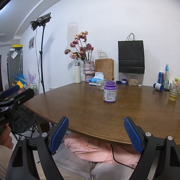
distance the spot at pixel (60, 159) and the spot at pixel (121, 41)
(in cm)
96.9 cm
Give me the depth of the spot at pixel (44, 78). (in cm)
153.3 cm
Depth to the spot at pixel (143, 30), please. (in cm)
61.8 cm
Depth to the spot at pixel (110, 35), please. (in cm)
81.3 cm
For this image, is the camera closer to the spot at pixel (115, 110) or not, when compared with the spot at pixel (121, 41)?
Yes
